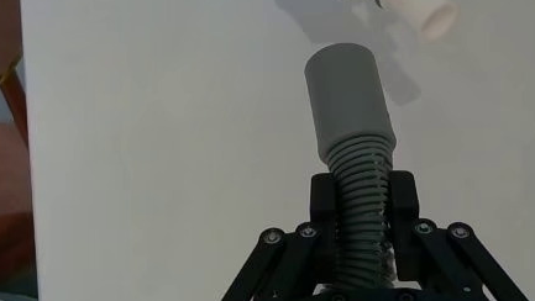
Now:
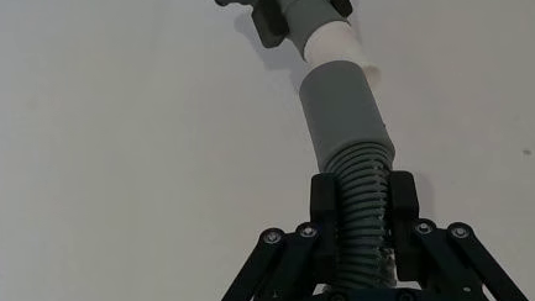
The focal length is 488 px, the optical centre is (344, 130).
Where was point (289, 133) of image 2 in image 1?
hidden
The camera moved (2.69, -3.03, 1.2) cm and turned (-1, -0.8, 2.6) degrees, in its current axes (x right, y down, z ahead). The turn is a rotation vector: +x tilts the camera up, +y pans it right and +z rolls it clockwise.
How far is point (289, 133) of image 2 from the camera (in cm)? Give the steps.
Match in image 1: hidden, so can't triangulate
Depth ≈ 30.8 cm
